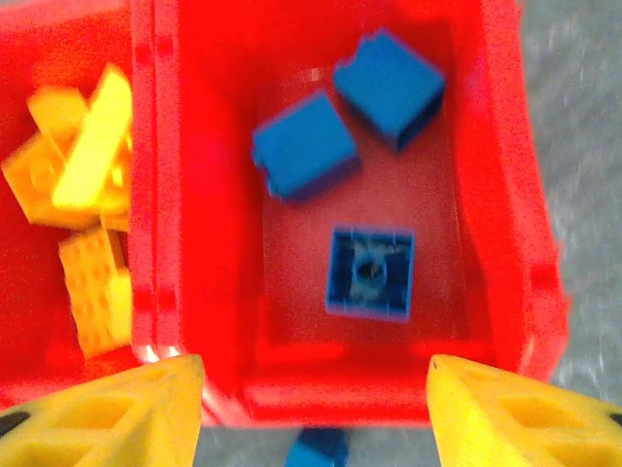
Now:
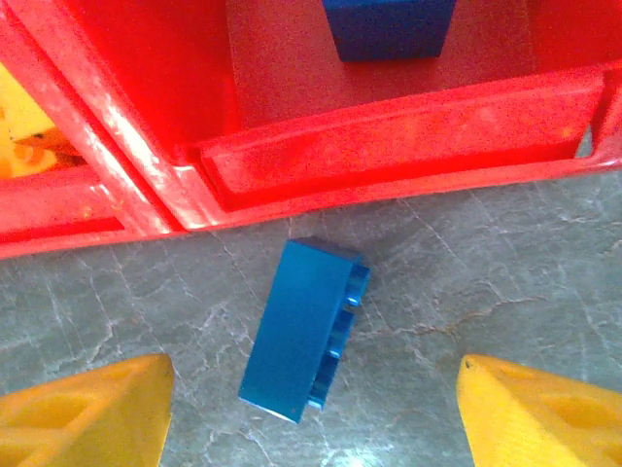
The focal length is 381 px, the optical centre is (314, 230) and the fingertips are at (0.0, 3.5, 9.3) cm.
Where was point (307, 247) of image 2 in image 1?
[307, 450]
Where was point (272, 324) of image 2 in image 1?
out of view
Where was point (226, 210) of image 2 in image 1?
[255, 421]
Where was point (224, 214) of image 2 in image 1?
[253, 423]
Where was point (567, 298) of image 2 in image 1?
out of view
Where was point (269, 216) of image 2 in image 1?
[284, 426]
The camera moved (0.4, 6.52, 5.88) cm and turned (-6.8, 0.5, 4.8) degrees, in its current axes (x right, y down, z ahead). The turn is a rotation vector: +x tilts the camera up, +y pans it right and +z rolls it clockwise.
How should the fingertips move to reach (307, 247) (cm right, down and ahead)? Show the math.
In image 1: (307, 450)
Lens distortion: small
Corrected for the turn = (307, 450) rotated by (6.8, -0.5, -4.8) degrees = (320, 393)
Shift in y = 393 − 247 = 146 px
Pixels from centre = 393 − 230 = 163 px
Depth = (focal length × move down − pixels from centre × move ahead) / shift = (381 × 6.52 − 163 × 5.88) / 146 = (2484.12 − 958.44) / 146 = 1525.68 / 146 = 10.4 cm
Right of the camera = (x − centre x) × depth / focal length = (307 − 314) × 10.4 / 381 = -0.2 cm
Down from the camera = (y − centre y) × depth / focal length = (247 − 230) × 10.4 / 381 = 0.5 cm
From the fingertips = (right, down, depth) − fingertips = (-0.2, 0.5, 10.4) − (0.0, 3.5, 9.3) = (-0.2, -3.0, 1.1) cm
Between the fingers? no
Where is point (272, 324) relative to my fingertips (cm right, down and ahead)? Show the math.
In image 1: out of view, so can't triangulate
Depth by eye ≈ 10.5 cm
Right of the camera = (x − centre x) × depth / focal length = (272 − 314) × 10.5 / 381 = -1.2 cm
Down from the camera = (y − centre y) × depth / focal length = (324 − 230) × 10.5 / 381 = 2.6 cm
From the fingertips = (right, down, depth) − fingertips = (-1.2, 2.6, 10.5) − (0.0, 3.5, 9.3) = (-1.2, -0.9, 1.2) cm
Between the fingers? maybe
